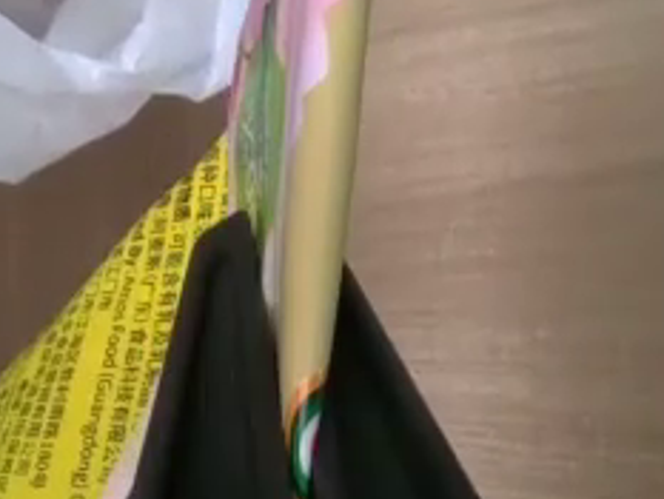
what depth is the packet at x=101, y=406 at
Answer in m. A rough figure will do. Number only.
0.11

Report the depth difference of the spot at pixel x=502, y=172 with respect to the spot at pixel x=226, y=286. Answer in m. A rough figure will do. Number only.
0.28

dist the packet at x=101, y=406 to the spot at pixel x=183, y=4? Answer in m. A rough figure will do. Number only.
0.15

Which lies at the greater depth: the spot at pixel x=183, y=4 or the spot at pixel x=582, y=135?
spot at pixel x=582, y=135

Could you estimate how far the spot at pixel x=106, y=352 is from the camera? Answer in m. A rough figure will do. Number only.
0.11

Distance of the spot at pixel x=84, y=169 from the lens? Answer in m. A rough figure will do. Number only.
0.35

